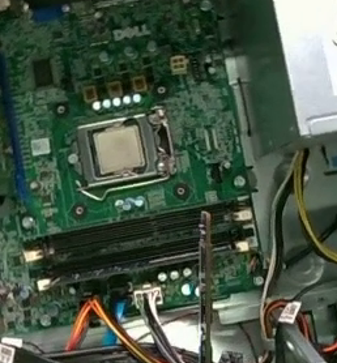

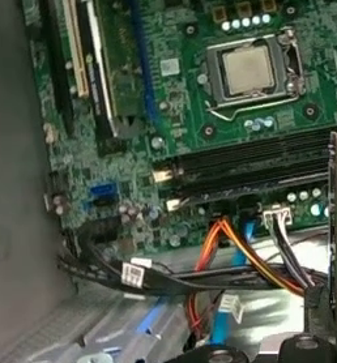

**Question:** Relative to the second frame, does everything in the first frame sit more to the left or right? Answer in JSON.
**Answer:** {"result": "left"}

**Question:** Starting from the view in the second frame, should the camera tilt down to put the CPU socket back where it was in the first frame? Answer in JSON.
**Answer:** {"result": "no"}

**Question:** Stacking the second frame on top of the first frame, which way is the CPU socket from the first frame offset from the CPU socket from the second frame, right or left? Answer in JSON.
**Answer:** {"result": "left"}

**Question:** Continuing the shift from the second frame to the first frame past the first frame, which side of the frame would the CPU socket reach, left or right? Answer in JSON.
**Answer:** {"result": "left"}

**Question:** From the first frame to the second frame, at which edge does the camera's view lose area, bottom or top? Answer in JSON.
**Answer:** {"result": "top"}

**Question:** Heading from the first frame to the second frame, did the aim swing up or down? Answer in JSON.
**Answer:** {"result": "down"}

